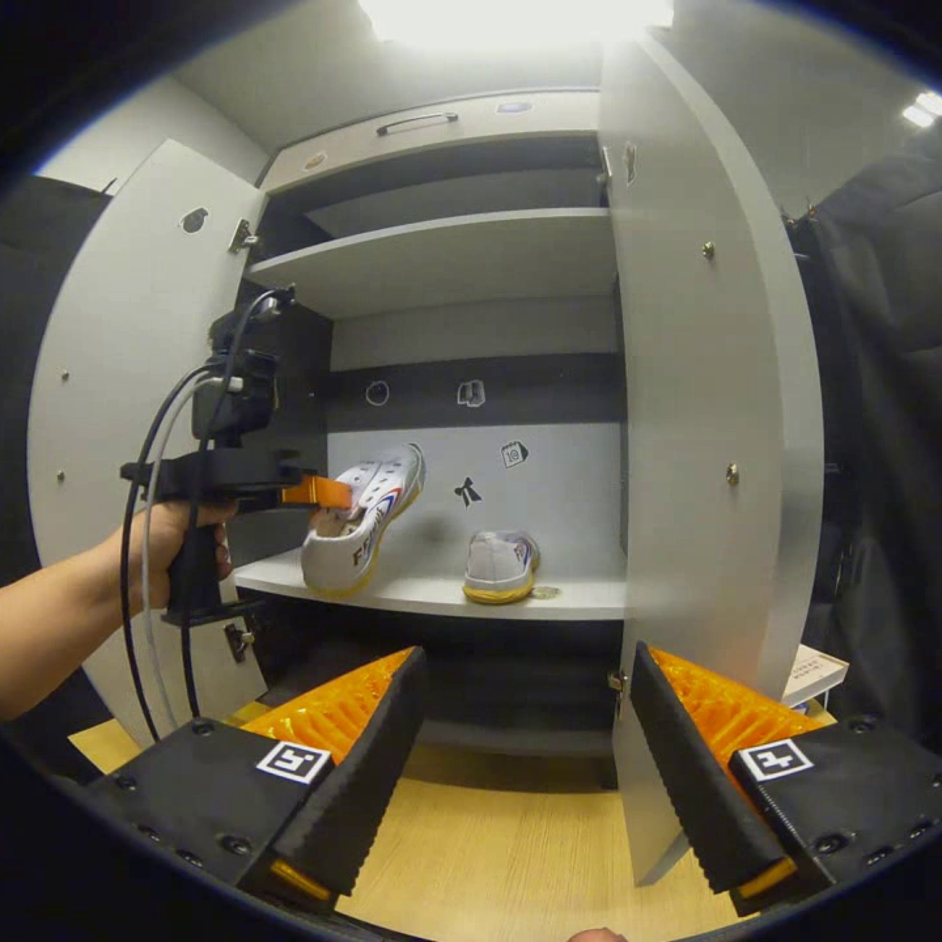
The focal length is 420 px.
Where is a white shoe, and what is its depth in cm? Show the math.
Location: (501, 547)
Endpoints: (467, 567), (535, 567)
Apparent size = 535 - 467 = 68 px
Real size ~ 6.5 cm
Distance from the camera = focal length * real size / apparent size = 420 * 6.5 / 68 = 40.1 cm
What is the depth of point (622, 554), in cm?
55.6
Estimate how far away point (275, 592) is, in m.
0.394
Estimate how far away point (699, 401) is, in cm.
16.5
